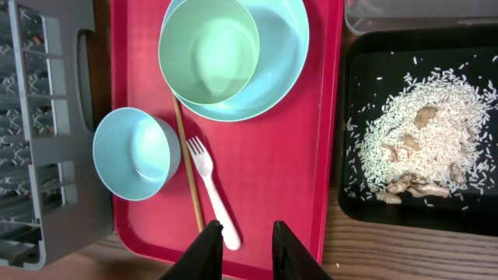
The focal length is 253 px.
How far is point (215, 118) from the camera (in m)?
0.31
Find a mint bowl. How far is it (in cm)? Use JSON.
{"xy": [208, 50], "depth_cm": 32.0}
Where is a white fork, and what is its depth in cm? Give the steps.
Pixel: (211, 187)
Endpoints: (193, 137), (236, 249)
Apparent span = √((236 − 193)² + (249 − 137)²) = 120 px
Actual span ≈ 15.9 cm
Depth = focal length × actual span ÷ apparent span = 253 × 15.9 ÷ 120 = 33.5 cm
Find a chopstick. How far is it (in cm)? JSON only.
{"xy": [187, 163], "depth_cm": 34.2}
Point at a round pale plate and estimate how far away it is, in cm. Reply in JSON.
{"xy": [288, 54], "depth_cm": 29.1}
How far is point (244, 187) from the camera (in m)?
0.33
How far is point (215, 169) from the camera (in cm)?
33.8
